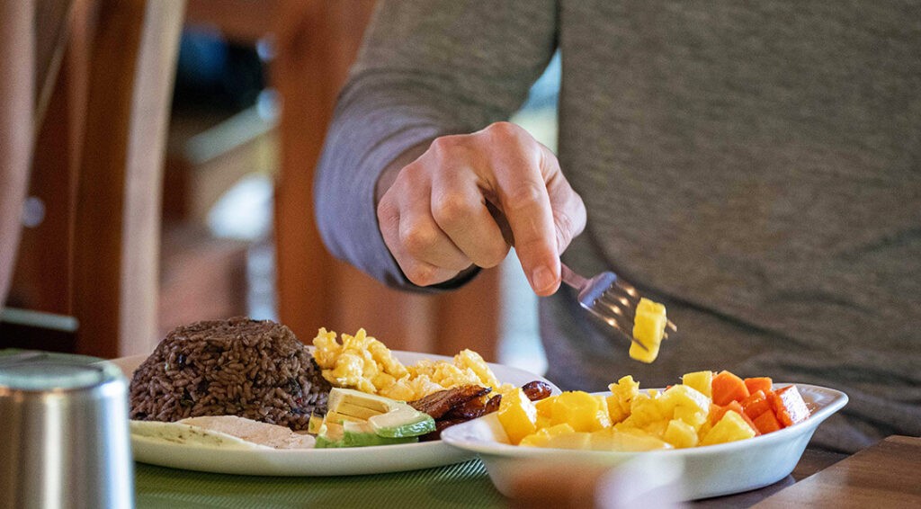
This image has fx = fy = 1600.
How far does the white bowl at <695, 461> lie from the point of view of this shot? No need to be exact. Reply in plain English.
Judging by eye, the white bowl at <695, 461> is 30 inches from the camera.
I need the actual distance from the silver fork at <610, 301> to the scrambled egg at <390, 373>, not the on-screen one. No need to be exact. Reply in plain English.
In the real scene, the silver fork at <610, 301> and the scrambled egg at <390, 373> are separated by 6 inches, point to point.
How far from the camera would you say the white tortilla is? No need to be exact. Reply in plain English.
The range from the camera to the white tortilla is 33 inches.
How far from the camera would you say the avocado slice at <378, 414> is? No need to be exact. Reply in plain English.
From the viewpoint of this photo, the avocado slice at <378, 414> is 34 inches away.
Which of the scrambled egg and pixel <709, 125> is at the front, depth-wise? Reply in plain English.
Looking at the scrambled egg and pixel <709, 125>, what sits nearer the lens is the scrambled egg.
